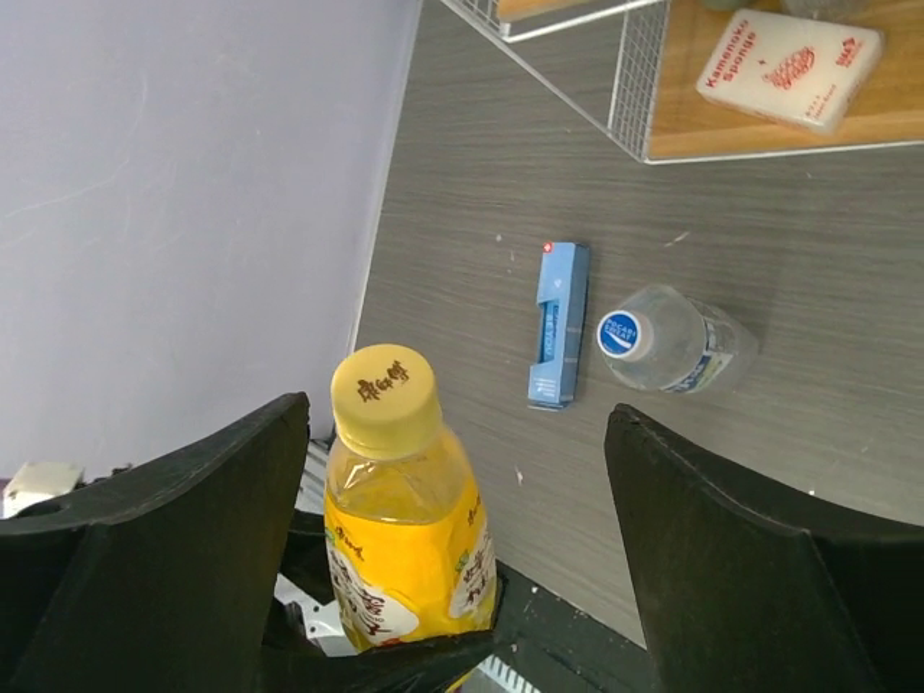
If the blue label @ (621,328) is the target, which direction of camera turn would correct the aim, left or right?
(1) right
(2) left
1
From a fixed spot the same distance from both, which of the small blue box @ (566,260) or the blue label @ (621,328) would need less zoom to fill the frame?
(1) the blue label
(2) the small blue box
2
Which side of the image has the bottle @ (669,342) in it, left or right?
(1) left
(2) right
2
